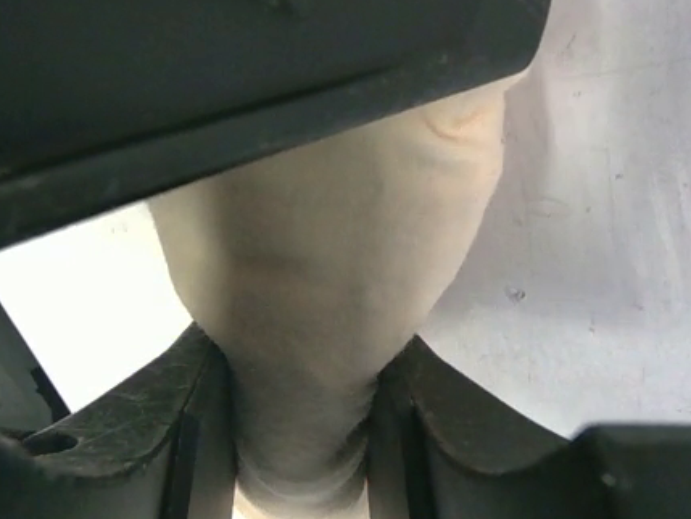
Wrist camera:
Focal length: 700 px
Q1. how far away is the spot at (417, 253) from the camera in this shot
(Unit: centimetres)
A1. I'd say 9.4 centimetres.

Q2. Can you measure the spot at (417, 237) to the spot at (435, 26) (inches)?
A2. The distance is about 1.3 inches.

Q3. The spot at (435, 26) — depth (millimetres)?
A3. Roughly 64 millimetres.

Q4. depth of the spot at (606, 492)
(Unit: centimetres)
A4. The camera is 3.6 centimetres from the spot at (606, 492).

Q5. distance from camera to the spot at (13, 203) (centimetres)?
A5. 4.1 centimetres from the camera.

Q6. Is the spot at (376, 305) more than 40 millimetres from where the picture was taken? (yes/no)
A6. yes

